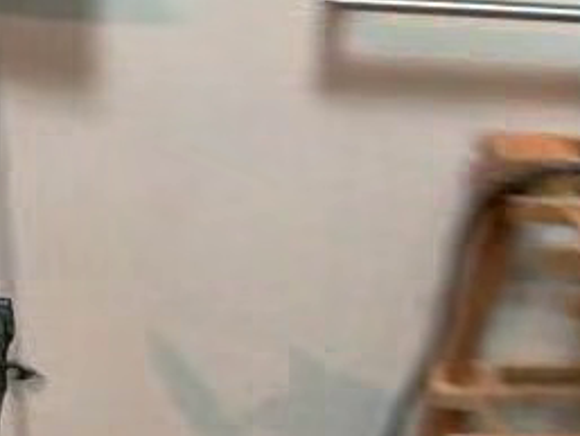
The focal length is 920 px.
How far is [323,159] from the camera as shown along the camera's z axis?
555mm

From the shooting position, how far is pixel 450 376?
2.029 feet

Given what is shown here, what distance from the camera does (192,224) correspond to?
57.3 cm

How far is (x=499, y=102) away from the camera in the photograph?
0.541m

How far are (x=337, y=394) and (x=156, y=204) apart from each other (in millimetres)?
198

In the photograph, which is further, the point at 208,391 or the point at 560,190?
the point at 208,391

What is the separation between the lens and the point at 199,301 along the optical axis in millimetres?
603

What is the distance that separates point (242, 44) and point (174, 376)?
24.6 cm

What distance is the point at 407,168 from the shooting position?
0.562m

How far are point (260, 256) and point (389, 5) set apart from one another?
0.595ft

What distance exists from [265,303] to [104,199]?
12.8cm

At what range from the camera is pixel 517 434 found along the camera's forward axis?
0.627 metres

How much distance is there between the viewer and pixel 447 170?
1.846 feet

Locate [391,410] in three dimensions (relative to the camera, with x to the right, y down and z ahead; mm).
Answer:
(73, 139, 664)

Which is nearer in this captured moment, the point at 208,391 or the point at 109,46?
the point at 109,46

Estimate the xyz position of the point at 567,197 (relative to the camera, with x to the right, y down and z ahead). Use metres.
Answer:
(0.151, -0.011, 0.505)

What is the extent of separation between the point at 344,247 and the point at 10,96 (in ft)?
0.738

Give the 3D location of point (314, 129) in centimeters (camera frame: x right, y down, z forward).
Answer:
(1.4, -5.2, 54.5)

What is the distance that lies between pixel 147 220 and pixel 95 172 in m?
0.045

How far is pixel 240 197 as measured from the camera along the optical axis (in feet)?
1.854

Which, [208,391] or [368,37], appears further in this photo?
[208,391]
